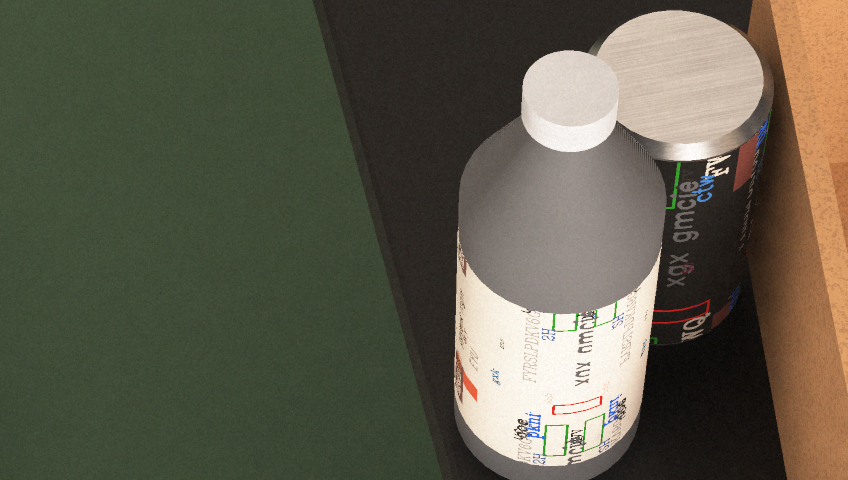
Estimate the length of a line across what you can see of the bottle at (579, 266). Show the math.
Physical span ≈ 6.6 cm
Edges: (457, 262), (658, 269)
Span in pixels = sqrt((658 - 457)^2 + (269 - 262)^2) = 201 px
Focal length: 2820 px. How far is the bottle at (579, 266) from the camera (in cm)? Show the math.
Distance from the camera = focal length * physical span / span in pixels = 2820 * 6.6 / 201 = 92.6 cm
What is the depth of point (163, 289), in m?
1.803
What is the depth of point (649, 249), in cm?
91.1
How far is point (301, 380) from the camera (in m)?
1.764
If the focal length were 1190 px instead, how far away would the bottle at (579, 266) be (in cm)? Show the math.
Distance from the camera = focal length * physical span / span in pixels = 1190 * 6.6 / 201 = 39.1 cm
